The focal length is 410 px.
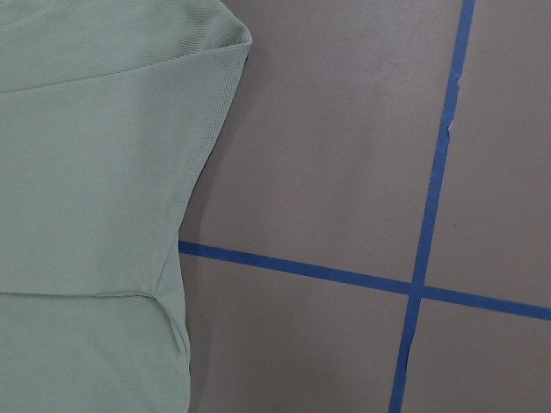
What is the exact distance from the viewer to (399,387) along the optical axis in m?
0.33

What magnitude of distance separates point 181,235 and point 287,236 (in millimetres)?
88

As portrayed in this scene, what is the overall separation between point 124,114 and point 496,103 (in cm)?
30.6

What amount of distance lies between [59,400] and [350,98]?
1.123 ft

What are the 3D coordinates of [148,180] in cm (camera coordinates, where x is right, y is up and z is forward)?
(-10.4, 2.1, 33.3)

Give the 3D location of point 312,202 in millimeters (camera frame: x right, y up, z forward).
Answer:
(30, 3, 333)

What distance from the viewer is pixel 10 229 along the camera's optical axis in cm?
33.5

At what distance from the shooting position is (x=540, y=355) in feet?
1.07

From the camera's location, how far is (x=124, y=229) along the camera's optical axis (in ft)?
1.09

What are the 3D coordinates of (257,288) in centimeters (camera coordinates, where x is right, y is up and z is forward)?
(-1.5, -6.7, 33.3)

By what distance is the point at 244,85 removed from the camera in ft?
1.11

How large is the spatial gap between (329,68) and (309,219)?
12.6 cm

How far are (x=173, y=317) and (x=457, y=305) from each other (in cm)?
22.8

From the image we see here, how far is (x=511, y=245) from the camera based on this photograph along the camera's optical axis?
1.077 ft

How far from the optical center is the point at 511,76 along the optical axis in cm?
33.1

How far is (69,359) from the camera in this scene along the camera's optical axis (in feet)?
1.08

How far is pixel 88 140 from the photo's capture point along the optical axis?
0.34 meters

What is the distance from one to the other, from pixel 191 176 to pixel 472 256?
0.24m
